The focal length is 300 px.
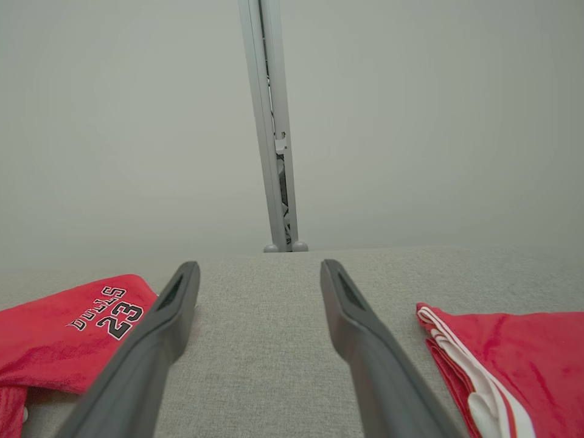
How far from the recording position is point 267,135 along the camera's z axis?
2.150 feet

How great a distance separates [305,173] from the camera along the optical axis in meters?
0.694

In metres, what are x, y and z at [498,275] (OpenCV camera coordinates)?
(0.233, 0.064, 0.367)

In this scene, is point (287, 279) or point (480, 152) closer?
point (287, 279)

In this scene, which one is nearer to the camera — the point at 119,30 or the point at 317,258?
the point at 317,258

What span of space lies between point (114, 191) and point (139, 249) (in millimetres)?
167

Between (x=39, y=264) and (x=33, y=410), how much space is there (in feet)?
2.600

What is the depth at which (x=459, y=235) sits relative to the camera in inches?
29.14

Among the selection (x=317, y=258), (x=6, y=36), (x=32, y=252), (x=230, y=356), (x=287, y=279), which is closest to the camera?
(x=230, y=356)

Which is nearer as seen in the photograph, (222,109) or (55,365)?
(55,365)

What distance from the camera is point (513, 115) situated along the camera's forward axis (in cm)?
62.4

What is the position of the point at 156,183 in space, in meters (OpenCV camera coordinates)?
(-0.325, -0.086, 0.699)

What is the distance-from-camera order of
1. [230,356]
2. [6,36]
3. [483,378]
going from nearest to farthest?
[483,378] < [230,356] < [6,36]

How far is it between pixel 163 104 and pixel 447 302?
0.623 m

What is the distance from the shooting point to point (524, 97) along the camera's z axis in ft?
1.999

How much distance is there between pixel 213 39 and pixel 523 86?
595mm

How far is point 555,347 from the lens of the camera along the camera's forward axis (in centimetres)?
24.3

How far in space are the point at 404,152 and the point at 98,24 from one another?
0.685 m

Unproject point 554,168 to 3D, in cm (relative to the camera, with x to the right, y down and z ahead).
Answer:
(53.4, -10.3, 66.3)

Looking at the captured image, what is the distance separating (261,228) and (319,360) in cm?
50.9

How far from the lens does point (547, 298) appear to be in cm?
32.1

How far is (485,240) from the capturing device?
74.1 centimetres

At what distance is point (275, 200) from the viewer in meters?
0.720
